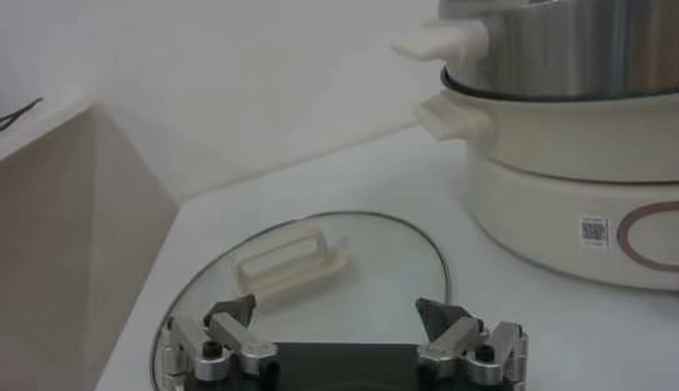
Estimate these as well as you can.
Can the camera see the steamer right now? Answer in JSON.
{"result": true}

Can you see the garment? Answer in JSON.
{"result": false}

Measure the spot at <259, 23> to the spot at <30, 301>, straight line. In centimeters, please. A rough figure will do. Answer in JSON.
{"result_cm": 67}

